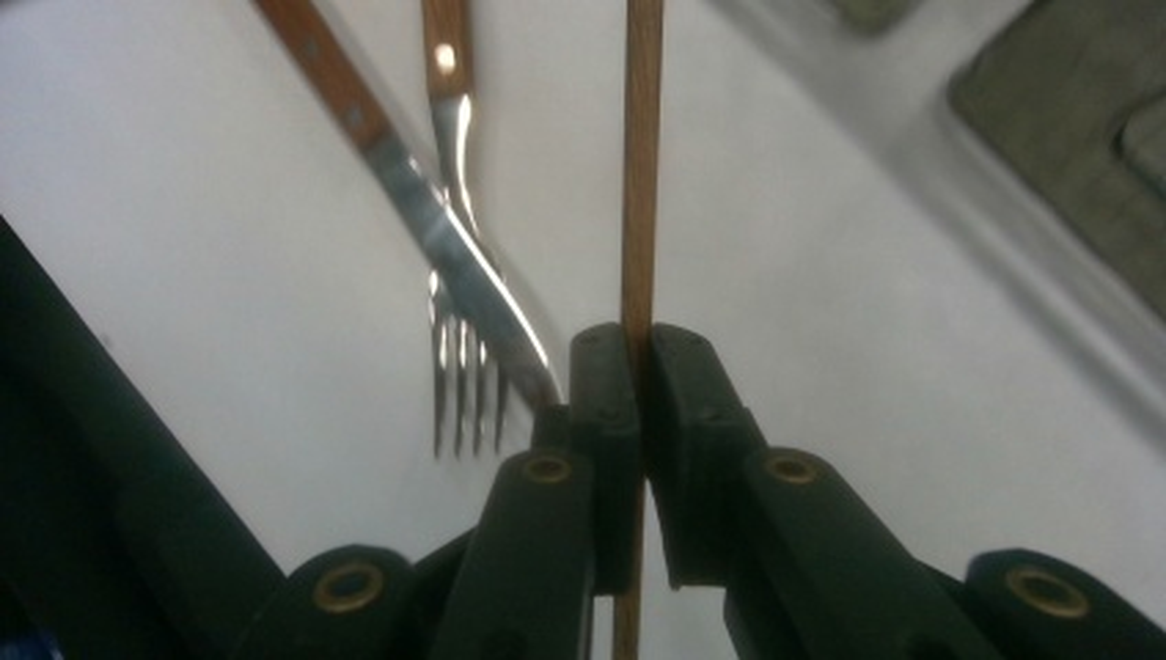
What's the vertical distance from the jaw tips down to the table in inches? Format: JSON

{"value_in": 2.5}

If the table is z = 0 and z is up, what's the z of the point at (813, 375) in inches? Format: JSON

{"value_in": 0.0}

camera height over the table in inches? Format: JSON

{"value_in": 6.9}

